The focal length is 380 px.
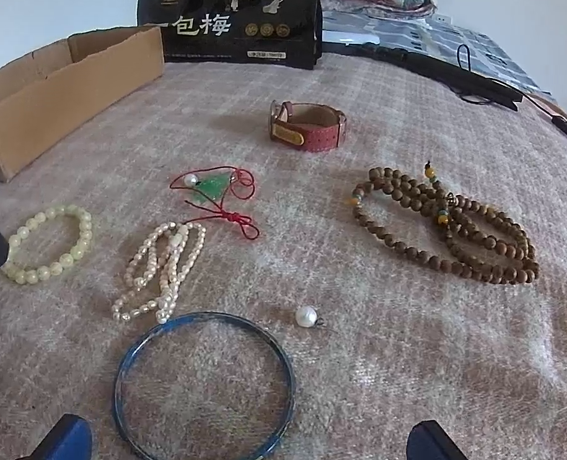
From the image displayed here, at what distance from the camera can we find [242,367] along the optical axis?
140 mm

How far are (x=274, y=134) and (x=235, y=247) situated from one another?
0.117 metres

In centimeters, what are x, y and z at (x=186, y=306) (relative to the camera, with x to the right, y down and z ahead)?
(-4.3, 3.3, 16.2)

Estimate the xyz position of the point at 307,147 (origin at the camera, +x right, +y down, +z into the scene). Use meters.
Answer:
(0.017, -0.058, 0.263)

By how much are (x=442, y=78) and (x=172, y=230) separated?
43.6 centimetres

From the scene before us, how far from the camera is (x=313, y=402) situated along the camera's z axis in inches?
5.12

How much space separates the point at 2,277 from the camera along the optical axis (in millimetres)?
172

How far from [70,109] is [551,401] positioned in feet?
1.292

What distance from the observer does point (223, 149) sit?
0.267 meters

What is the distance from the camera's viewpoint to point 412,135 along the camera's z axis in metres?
0.304

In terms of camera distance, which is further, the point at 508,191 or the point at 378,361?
the point at 508,191

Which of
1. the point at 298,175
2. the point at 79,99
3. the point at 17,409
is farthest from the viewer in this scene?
the point at 79,99

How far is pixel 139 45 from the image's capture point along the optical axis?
0.355 meters

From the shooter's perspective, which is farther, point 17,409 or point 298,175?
point 298,175

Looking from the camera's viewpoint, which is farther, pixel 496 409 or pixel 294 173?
pixel 294 173

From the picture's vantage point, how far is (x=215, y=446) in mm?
115

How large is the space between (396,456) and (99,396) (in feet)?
0.382

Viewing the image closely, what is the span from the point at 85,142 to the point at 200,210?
152 mm

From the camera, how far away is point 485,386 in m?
0.136

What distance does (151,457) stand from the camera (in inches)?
4.24

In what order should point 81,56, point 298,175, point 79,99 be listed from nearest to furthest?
1. point 298,175
2. point 79,99
3. point 81,56

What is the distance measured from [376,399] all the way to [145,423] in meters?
0.088

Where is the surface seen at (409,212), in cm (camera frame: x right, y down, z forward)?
(7.5, -1.2, 22.0)
